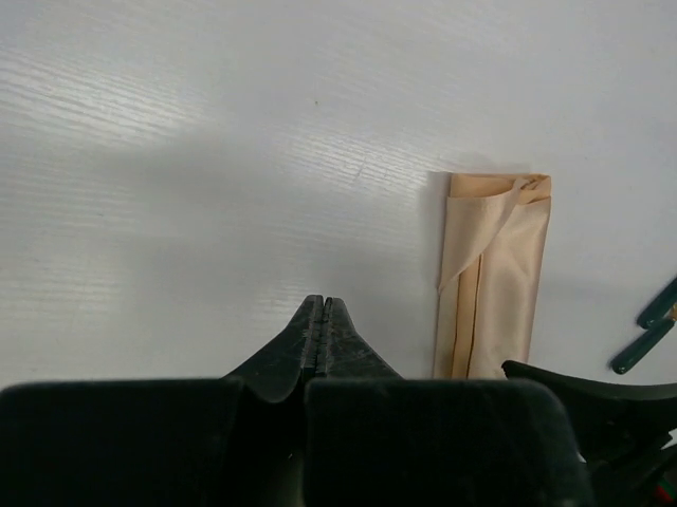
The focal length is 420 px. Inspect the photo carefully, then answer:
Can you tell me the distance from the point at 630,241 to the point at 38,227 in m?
0.439

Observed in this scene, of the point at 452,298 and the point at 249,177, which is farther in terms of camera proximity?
the point at 452,298

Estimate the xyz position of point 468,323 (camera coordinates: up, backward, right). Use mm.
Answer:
(-47, -299, 91)

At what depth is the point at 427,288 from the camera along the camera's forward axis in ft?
0.979

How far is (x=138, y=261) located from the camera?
0.225 m

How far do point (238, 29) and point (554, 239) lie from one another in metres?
0.274

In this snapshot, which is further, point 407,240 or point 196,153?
point 407,240

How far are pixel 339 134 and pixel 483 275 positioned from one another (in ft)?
0.458

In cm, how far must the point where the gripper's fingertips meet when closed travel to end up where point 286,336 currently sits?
4.7

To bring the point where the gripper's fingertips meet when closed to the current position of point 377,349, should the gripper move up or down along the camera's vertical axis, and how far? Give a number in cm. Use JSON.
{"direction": "down", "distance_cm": 4.8}

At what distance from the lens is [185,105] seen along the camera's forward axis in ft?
0.706

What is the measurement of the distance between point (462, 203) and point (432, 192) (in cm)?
2.2

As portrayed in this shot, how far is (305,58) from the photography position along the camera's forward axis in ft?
0.758

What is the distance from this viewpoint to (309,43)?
23.0cm

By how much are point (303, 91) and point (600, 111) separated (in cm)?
23.7

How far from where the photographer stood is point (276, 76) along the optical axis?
0.228 metres

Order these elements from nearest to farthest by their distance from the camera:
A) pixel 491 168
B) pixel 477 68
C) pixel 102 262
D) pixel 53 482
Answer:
pixel 53 482
pixel 102 262
pixel 477 68
pixel 491 168

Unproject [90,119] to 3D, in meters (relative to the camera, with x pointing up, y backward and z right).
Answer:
(0.069, -0.202, -0.124)

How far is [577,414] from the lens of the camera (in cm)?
23.9

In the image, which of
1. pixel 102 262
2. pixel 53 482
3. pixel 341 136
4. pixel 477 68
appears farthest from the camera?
pixel 477 68

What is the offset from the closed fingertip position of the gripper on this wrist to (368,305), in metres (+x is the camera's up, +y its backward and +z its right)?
(-0.016, -0.135, 0.024)

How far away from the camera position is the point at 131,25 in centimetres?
19.9

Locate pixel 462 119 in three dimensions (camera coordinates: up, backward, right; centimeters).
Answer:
(9.3, -27.6, 8.1)

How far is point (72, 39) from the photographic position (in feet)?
0.630

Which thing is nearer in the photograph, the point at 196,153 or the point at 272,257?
the point at 196,153

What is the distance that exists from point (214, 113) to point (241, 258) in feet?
0.269

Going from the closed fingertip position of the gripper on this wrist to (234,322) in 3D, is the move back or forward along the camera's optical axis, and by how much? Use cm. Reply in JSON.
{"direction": "forward", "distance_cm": 10.4}
